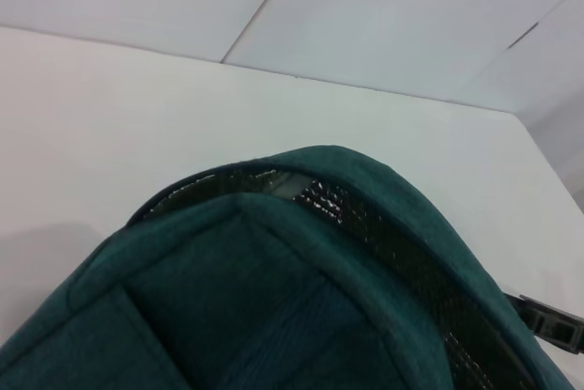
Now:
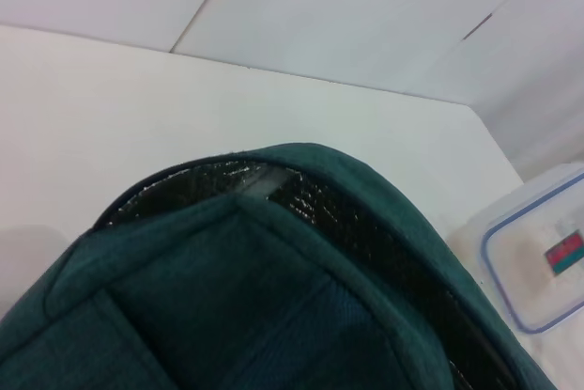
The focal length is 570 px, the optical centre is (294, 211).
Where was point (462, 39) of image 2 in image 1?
[508, 48]
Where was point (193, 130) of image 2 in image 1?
[242, 137]
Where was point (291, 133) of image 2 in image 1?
[335, 141]
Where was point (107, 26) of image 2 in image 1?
[163, 38]
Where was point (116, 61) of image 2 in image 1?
[171, 71]
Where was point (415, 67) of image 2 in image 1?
[459, 75]
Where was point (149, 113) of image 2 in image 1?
[201, 121]
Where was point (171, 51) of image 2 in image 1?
[222, 61]
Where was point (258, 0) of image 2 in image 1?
[307, 12]
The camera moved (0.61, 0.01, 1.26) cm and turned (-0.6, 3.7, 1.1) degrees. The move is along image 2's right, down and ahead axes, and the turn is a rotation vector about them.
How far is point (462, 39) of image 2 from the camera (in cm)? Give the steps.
Match in image 1: (508, 48)
Lens distortion: small
Corrected for the turn = (508, 48) rotated by (0.6, -3.7, -1.1) degrees = (464, 41)
Disparity in x = 464 - 462 = 2 px, too small to triangulate
Depth ~ 71.1 cm
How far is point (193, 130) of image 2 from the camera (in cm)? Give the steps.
Match in image 1: (242, 137)
Lens distortion: small
Corrected for the turn = (242, 137) rotated by (0.6, -3.7, -1.1) degrees = (203, 132)
Disparity in x = 203 - 193 = 10 px
Pixels from centre = 203 - 294 = -91 px
Depth = (focal length * move right - pixels from centre * move ahead) / disparity = (570 * 0.61 - (-91) * 1.26) / 10 = (347.7 - (-114.66)) / 10 = 462.36 / 10 = 46.2 cm
